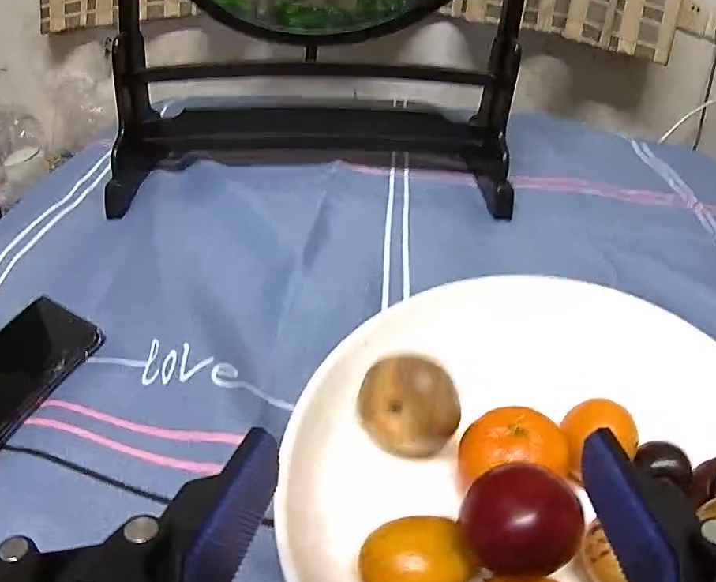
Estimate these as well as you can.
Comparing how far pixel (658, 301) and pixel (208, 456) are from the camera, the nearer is pixel (208, 456).
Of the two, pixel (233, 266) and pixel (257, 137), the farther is pixel (257, 137).
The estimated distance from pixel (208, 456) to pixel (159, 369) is 6.5 cm.
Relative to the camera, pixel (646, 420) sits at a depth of 21.7 cm.
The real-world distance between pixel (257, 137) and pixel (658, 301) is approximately 36.1 cm.
